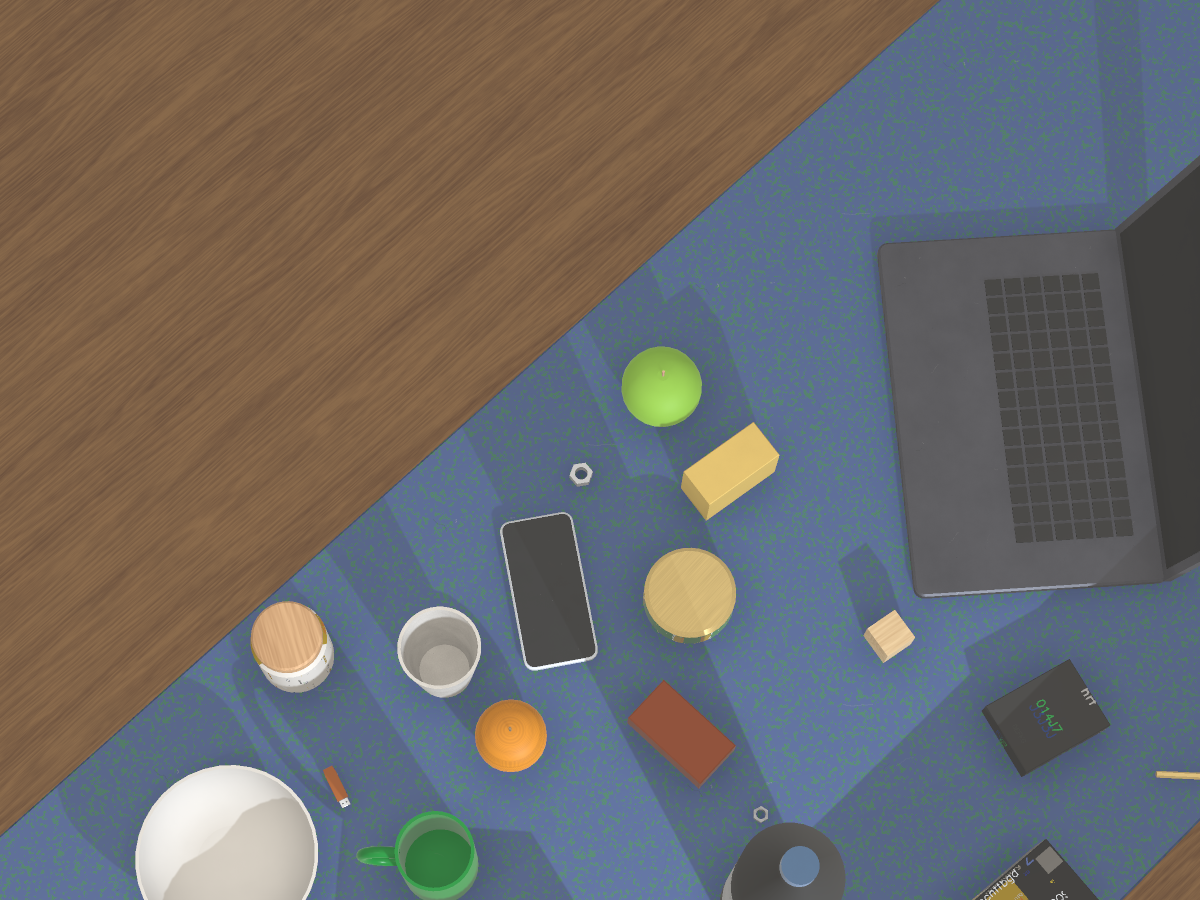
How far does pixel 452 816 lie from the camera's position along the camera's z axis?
210.5cm

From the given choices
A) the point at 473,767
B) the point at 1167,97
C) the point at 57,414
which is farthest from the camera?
the point at 57,414

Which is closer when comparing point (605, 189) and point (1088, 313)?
point (1088, 313)

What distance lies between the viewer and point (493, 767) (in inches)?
86.29

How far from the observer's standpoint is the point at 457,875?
7.177 ft

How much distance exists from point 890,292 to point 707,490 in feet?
0.930

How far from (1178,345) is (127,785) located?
104.5 centimetres

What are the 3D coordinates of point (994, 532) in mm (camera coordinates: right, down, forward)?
(370, 77, 2277)

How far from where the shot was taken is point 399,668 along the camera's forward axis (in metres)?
2.244

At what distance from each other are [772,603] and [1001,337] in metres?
0.343

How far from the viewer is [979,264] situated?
2.353 meters

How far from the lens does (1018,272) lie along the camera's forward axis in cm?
235.1

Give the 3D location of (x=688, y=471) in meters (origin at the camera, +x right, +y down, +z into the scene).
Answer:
(0.082, 0.020, 2.241)

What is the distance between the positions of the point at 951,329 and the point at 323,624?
0.665 meters

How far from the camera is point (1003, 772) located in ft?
7.300

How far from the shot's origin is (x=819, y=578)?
2274 millimetres

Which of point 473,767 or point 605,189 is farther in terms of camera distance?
point 605,189
